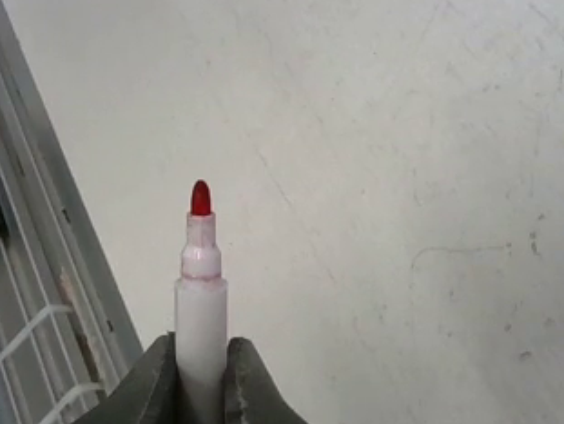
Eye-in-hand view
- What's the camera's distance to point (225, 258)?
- ~28.5 cm
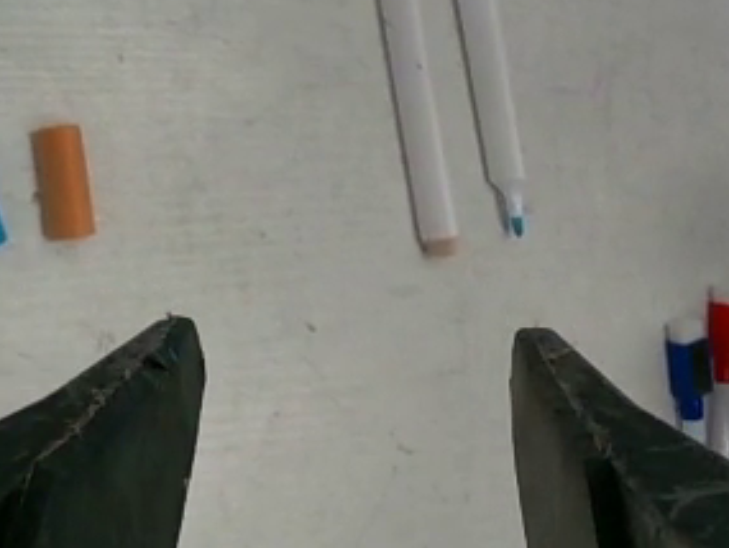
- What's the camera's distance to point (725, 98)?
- ~41.8 cm
